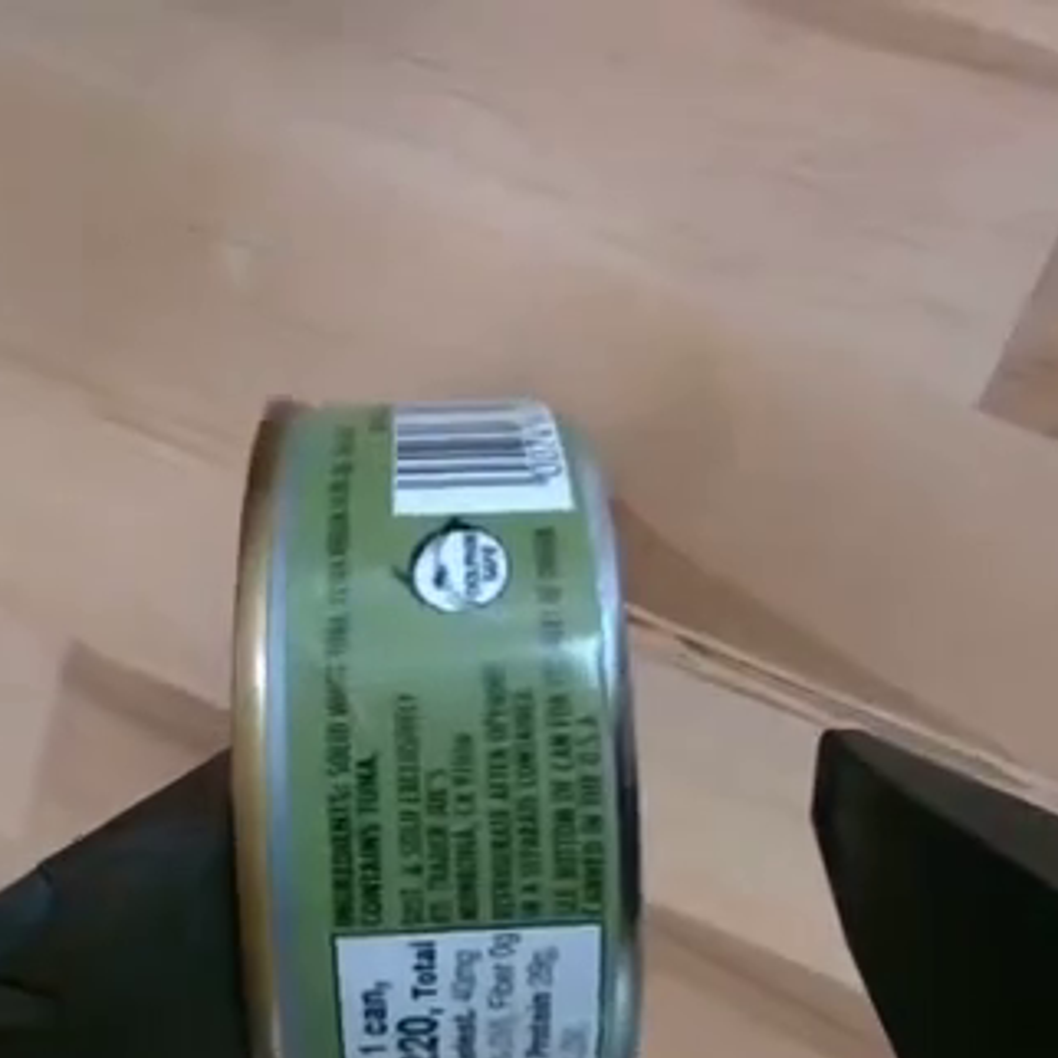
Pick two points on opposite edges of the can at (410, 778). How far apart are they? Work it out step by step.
Actual size: about 3.3 cm
Edges: (233, 788), (633, 766)
Size in pixels = sqrt((633 - 233)^2 + (788 - 766)^2) = 401 px
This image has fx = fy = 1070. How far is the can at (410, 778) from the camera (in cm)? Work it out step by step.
Depth = focal length * actual size / size in pixels = 1070 * 3.3 / 401 = 8.8 cm
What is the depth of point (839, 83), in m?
0.140
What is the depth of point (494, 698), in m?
0.086
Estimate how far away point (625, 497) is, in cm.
15.8
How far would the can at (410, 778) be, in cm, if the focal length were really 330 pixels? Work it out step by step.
Depth = focal length * actual size / size in pixels = 330 * 3.3 / 401 = 2.7 cm
